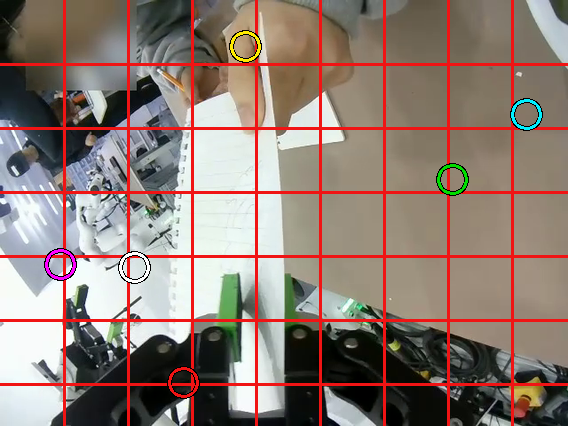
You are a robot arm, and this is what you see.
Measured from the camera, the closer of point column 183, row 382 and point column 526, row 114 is point column 183, row 382.
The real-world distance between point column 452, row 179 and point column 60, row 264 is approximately 379.1 cm.
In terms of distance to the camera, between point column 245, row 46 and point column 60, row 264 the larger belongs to point column 60, row 264.
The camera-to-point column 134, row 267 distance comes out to 272.1 cm.
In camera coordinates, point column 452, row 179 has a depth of 30.6 cm.
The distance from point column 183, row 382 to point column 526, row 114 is 29.4 cm.
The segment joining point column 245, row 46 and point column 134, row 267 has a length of 293.4 cm.
